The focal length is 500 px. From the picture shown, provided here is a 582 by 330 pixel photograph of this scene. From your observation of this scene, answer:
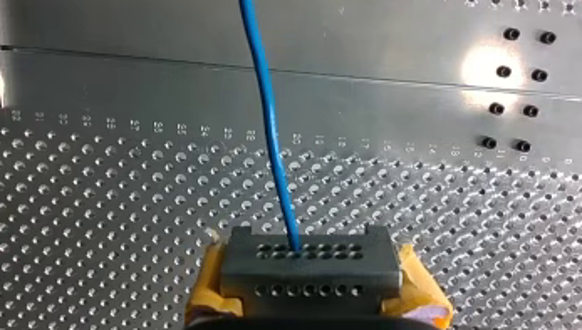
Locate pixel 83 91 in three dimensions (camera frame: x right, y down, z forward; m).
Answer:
(-0.175, -0.062, 0.434)

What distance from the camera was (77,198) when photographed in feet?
1.502

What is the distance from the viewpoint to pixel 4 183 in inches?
17.93

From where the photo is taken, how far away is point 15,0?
16.37 inches

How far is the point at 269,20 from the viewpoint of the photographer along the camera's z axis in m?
0.417

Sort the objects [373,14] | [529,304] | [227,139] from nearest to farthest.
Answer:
[373,14] < [227,139] < [529,304]

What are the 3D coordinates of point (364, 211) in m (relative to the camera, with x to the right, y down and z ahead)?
(0.067, 0.043, 0.458)

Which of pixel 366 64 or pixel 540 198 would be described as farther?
pixel 540 198

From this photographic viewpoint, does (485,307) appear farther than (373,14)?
Yes

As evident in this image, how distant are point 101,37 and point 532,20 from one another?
35.0 cm

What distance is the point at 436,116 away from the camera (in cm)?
43.5

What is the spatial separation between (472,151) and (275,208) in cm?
18.1

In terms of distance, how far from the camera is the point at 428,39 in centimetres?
41.9

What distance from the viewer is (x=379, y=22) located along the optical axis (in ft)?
1.365

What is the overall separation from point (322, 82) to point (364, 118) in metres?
0.047

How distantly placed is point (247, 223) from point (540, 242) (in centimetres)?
27.3

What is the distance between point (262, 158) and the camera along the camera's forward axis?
446 millimetres

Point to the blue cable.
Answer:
[267, 109]
